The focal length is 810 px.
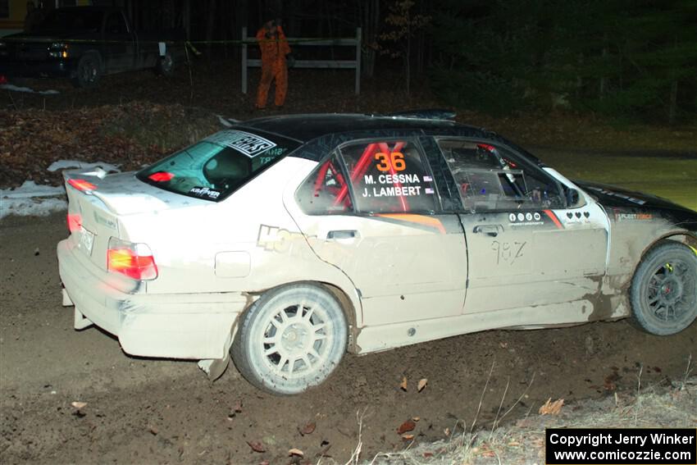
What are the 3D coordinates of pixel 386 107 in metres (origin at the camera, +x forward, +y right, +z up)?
(19.44, 0.91, 2.98)

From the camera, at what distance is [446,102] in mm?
20016

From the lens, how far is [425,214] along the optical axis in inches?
202

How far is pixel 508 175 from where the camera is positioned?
562 centimetres

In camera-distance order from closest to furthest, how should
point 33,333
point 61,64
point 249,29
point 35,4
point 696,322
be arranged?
point 33,333 → point 696,322 → point 61,64 → point 35,4 → point 249,29

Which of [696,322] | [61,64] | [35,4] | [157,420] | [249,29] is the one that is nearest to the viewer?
[157,420]

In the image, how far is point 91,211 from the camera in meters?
4.83

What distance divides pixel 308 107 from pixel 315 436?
13.9 metres

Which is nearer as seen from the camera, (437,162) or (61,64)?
(437,162)

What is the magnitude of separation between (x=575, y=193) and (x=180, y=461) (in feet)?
10.6

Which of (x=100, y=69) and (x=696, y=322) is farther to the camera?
(x=100, y=69)

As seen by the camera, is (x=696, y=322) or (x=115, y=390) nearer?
(x=115, y=390)

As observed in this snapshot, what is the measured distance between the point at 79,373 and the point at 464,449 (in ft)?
8.07

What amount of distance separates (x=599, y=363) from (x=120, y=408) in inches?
130

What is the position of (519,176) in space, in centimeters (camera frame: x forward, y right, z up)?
(566, 119, 39)

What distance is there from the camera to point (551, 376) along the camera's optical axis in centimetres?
558

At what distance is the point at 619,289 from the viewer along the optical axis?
5.88m

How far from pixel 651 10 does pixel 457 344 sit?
15.0 meters

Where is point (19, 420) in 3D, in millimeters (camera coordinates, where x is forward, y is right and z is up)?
(4484, -1815, -1035)

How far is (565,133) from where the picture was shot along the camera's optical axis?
17594 mm

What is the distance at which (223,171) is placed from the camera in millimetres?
5102

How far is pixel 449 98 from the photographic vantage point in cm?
1986

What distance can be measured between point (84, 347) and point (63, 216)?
3.67m
